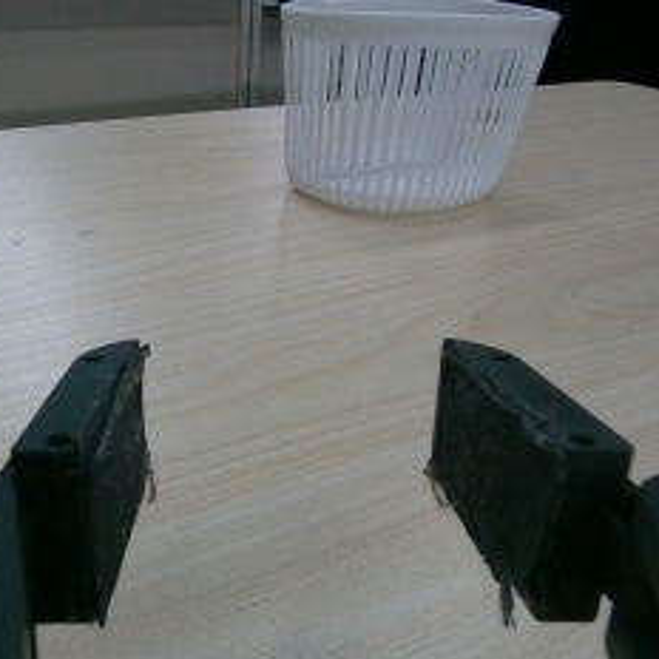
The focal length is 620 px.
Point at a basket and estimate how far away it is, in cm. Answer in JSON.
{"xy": [410, 72], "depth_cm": 28.0}
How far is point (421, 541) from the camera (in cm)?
15.8
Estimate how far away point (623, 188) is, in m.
0.38
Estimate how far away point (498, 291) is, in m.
0.27
